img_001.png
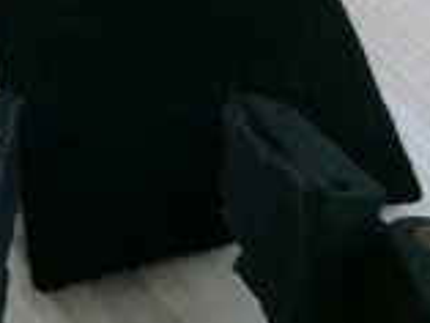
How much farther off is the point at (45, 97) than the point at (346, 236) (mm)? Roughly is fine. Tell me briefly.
Around 40 millimetres, I think.
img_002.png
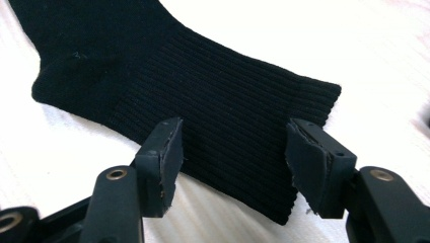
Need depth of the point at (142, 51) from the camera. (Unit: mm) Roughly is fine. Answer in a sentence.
I'd say 124 millimetres.
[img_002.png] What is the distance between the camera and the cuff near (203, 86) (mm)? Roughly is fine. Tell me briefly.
116 millimetres from the camera.
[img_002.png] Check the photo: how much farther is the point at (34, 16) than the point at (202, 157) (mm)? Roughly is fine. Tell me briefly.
Approximately 45 millimetres.
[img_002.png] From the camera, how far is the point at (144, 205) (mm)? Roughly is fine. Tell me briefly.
Estimated at 67 millimetres.
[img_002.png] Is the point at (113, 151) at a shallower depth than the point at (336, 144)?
no
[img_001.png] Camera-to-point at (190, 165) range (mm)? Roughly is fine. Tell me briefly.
103 millimetres.
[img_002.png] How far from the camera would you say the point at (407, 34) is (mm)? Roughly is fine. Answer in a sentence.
It's roughly 141 millimetres from the lens.
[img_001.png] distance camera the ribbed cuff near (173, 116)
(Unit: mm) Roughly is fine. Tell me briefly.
About 107 millimetres.
